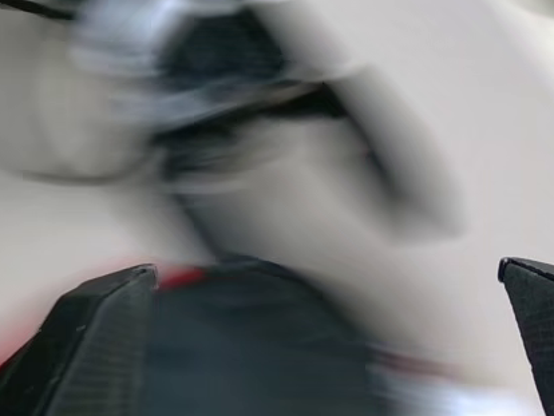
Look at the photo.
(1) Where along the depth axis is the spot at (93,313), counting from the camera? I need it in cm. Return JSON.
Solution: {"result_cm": 7.5}
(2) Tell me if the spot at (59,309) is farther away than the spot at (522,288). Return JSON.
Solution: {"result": false}
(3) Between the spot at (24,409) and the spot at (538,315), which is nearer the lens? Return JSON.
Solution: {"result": "spot at (24,409)"}
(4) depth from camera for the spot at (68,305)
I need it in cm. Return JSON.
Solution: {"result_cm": 7.7}
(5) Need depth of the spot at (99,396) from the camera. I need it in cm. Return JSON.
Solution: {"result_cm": 7.5}
